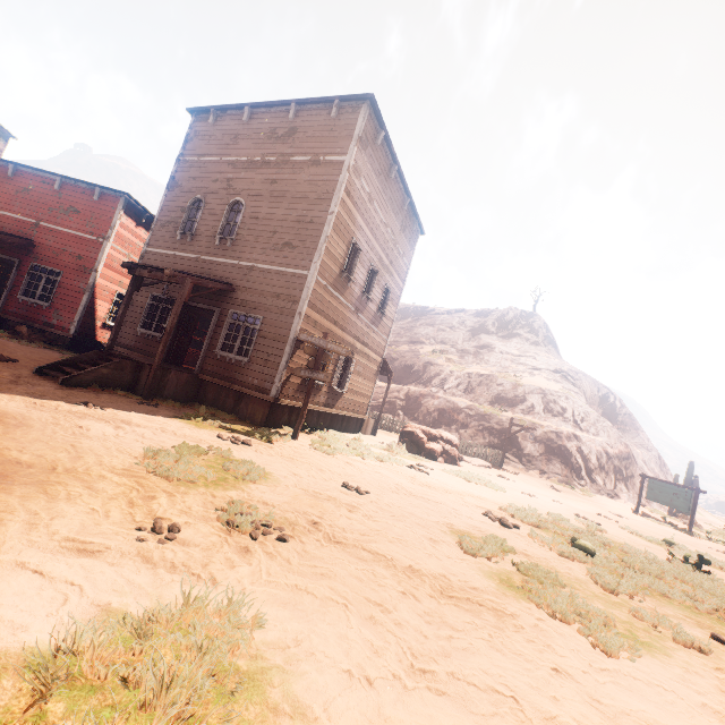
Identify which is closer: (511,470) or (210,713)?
(210,713)

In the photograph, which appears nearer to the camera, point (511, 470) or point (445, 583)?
point (445, 583)

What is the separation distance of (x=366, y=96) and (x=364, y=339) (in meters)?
8.61

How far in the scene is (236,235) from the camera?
12.8 m

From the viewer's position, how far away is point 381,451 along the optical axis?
13562 millimetres

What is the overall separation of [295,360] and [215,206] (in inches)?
273

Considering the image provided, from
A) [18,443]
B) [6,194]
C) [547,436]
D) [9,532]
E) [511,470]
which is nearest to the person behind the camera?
[9,532]

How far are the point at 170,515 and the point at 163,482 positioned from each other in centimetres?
106

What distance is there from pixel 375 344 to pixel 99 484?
45.1ft

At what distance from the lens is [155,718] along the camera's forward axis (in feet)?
5.55

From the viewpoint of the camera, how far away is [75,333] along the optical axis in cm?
1445

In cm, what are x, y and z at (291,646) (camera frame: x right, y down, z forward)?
(-49, 195, 249)

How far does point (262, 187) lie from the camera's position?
12805 mm

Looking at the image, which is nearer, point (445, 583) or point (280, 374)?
point (445, 583)

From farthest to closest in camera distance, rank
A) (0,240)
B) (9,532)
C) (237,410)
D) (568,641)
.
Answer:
(0,240), (237,410), (568,641), (9,532)

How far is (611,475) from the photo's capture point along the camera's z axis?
2483 centimetres

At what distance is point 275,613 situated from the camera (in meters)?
2.77

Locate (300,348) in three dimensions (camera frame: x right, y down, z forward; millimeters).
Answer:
(-1965, -451, 11539)

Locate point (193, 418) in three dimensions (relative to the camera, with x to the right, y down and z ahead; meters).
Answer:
(-4.24, 1.41, 9.09)

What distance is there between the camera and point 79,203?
15016 mm

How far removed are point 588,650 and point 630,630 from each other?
49.6 inches

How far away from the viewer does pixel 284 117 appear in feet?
43.1

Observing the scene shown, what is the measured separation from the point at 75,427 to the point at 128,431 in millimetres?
799
